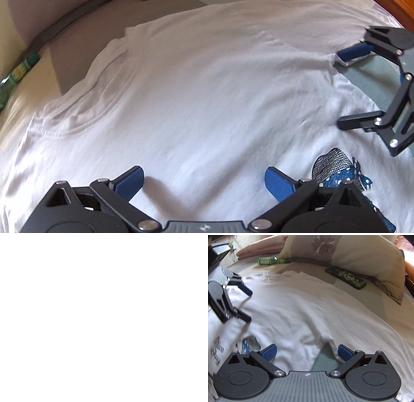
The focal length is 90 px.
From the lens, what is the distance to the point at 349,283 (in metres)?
0.285

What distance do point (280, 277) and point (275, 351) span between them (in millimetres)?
267

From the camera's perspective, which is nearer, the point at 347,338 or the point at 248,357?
the point at 248,357

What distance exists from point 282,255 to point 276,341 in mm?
514

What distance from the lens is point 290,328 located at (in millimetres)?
175

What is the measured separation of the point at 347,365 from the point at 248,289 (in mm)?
292

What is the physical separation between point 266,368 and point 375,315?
9.40 inches

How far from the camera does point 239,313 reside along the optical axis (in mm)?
158

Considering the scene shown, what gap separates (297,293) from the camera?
0.788 feet

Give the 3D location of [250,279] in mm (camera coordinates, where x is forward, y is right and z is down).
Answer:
(344, -255, -198)

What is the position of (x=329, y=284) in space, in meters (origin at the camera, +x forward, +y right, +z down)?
(0.263, 0.066, -0.116)

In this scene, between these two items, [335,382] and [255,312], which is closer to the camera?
[335,382]

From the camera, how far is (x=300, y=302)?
0.715 feet

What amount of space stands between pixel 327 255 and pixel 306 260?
12.5 cm

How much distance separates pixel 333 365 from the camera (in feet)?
0.431

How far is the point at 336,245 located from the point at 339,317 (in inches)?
12.62

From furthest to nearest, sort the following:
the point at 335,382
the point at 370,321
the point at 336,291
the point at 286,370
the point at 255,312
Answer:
1. the point at 336,291
2. the point at 255,312
3. the point at 370,321
4. the point at 286,370
5. the point at 335,382

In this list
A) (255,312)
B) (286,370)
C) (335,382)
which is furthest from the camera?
(255,312)

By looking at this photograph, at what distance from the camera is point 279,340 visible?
6.35 inches

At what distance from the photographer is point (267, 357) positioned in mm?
103

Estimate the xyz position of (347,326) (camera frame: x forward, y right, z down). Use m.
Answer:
(0.173, 0.075, 0.005)

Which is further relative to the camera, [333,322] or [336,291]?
[336,291]

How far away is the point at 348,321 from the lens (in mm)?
180
